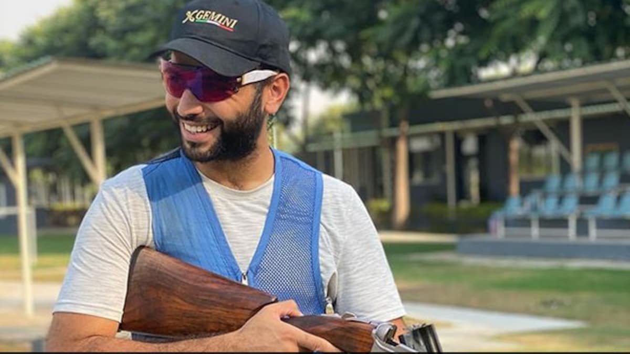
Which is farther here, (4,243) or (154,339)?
(4,243)

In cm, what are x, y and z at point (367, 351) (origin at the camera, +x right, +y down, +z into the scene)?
(9, 31, 173)

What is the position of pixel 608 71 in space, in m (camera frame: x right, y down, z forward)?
(5.23, -1.89, 17.22)

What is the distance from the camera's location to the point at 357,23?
24.6 m

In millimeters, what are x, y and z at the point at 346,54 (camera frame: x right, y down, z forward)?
(889, -3422, 26984)

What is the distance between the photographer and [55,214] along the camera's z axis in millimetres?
46344

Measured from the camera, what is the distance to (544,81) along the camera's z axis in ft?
61.1

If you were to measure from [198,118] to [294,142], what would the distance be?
1284 inches

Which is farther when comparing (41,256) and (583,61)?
(41,256)

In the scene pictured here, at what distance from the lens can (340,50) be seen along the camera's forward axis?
87.6ft

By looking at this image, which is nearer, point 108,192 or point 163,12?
point 108,192

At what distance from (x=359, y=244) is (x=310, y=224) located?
148 mm

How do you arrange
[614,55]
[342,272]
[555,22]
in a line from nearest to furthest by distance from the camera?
[342,272] → [555,22] → [614,55]

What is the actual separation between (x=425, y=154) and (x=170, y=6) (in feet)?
41.2

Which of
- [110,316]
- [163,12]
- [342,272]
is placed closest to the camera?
[110,316]

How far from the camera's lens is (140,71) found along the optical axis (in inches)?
317

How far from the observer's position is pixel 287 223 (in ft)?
6.56

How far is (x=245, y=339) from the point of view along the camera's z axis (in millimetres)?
1642

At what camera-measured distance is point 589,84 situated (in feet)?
63.4

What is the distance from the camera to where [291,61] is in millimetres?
2152

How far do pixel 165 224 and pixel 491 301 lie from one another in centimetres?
1063

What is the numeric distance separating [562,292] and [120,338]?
455 inches

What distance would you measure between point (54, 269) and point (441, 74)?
377 inches
